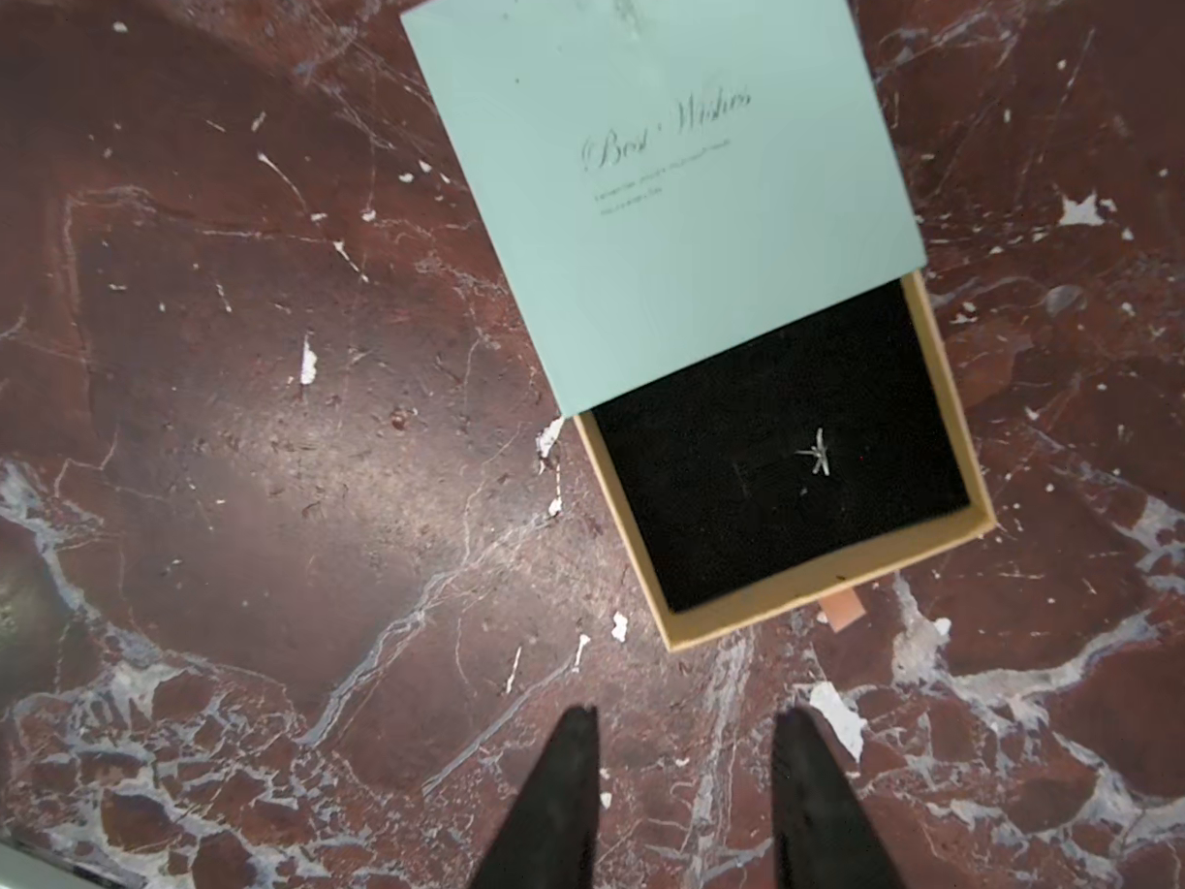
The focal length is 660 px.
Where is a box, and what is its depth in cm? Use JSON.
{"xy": [645, 71], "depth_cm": 14.5}
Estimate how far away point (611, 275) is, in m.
0.151
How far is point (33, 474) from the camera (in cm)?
19.6
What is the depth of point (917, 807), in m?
0.210
